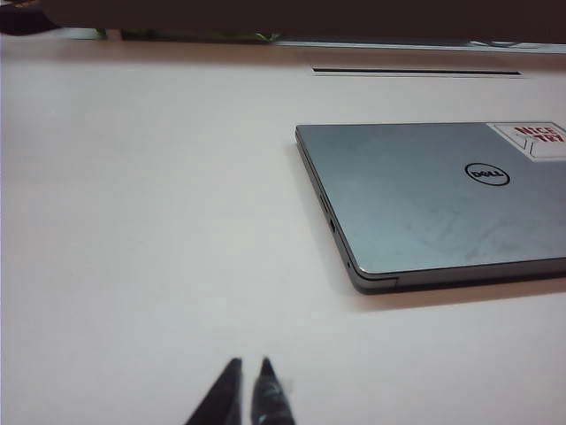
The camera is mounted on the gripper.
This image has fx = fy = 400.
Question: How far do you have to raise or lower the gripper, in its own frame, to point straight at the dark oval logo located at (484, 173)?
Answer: down: 7.2 cm

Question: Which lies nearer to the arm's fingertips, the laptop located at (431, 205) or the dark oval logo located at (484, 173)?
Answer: the laptop

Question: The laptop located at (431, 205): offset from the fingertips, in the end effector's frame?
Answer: right: 12.3 cm, then down: 7.6 cm, then forward: 23.0 cm

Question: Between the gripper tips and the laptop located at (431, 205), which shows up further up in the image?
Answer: the laptop located at (431, 205)

